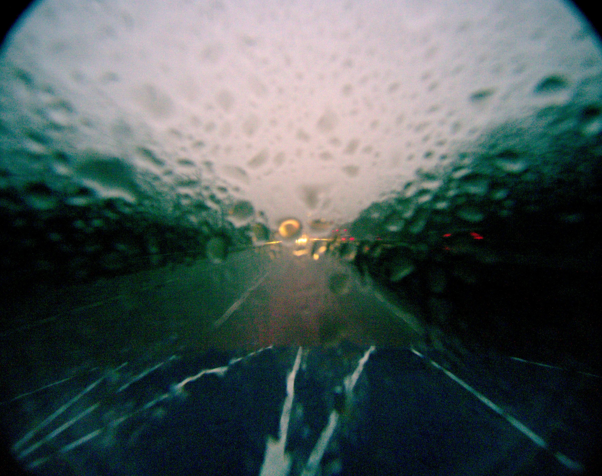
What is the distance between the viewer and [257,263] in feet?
48.9

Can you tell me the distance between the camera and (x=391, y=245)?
9121mm

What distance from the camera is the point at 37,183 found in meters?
39.5

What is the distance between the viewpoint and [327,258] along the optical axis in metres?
16.5

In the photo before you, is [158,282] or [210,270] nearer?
[158,282]

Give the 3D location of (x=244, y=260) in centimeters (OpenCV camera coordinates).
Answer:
(-473, 165, 1743)

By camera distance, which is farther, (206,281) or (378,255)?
(378,255)

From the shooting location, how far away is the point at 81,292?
777cm

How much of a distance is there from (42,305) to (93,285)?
2.94 m

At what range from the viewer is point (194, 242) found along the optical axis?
63.1m

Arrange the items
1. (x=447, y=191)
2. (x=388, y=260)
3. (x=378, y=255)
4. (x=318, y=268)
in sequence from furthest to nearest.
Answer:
1. (x=447, y=191)
2. (x=318, y=268)
3. (x=378, y=255)
4. (x=388, y=260)

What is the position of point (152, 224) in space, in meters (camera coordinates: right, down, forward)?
(-31.04, -3.29, 43.81)

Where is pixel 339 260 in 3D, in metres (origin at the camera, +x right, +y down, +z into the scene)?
(2.63, 1.44, 14.87)

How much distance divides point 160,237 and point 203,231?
1160 centimetres

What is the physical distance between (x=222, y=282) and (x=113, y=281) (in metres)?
5.70

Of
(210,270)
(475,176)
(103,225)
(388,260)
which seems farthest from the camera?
(475,176)

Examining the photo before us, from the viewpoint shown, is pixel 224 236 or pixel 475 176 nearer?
pixel 475 176

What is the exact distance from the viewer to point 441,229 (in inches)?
2337

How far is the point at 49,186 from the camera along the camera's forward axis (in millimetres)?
39783

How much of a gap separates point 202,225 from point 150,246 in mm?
21946

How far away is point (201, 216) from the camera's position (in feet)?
189

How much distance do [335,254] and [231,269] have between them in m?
9.37

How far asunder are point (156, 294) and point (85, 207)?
31159 millimetres
